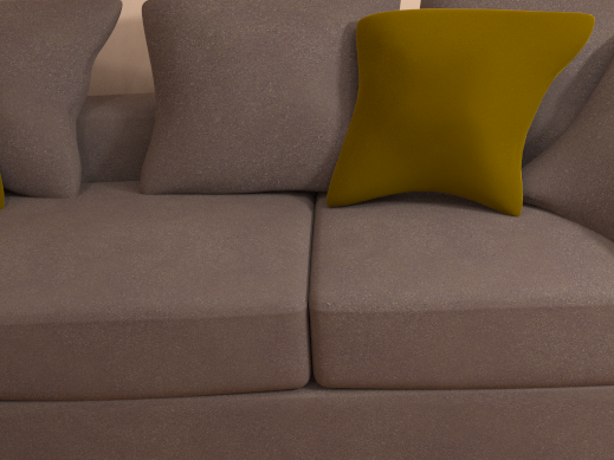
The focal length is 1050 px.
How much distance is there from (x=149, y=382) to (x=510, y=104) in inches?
44.7

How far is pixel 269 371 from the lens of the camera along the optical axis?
94.8 inches

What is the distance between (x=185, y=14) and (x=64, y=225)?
717mm

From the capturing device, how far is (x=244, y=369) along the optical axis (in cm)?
240

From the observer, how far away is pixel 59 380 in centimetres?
243

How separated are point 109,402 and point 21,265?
0.41 m

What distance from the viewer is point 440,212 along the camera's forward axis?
2742mm

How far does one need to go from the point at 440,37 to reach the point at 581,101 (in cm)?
42

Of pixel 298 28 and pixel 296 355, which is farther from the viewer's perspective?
pixel 298 28

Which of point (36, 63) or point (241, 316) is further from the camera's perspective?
point (36, 63)

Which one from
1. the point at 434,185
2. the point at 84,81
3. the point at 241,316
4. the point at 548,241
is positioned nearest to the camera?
the point at 241,316

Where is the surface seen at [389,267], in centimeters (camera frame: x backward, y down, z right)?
(-245, 9, 19)

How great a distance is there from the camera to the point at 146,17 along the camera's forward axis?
10.3ft

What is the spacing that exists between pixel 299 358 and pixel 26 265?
28.4 inches

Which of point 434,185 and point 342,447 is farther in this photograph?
point 434,185

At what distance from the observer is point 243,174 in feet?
9.80

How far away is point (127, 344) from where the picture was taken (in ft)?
7.84

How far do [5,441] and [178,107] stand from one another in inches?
42.5

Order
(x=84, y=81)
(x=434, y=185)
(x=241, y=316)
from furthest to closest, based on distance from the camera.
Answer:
(x=84, y=81)
(x=434, y=185)
(x=241, y=316)

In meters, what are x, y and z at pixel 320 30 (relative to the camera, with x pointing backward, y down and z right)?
(-2.99, -0.56, 0.04)

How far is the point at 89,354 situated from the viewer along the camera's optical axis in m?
2.40

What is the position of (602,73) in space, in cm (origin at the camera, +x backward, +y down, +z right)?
(-285, -42, 79)

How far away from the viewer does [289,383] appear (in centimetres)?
242
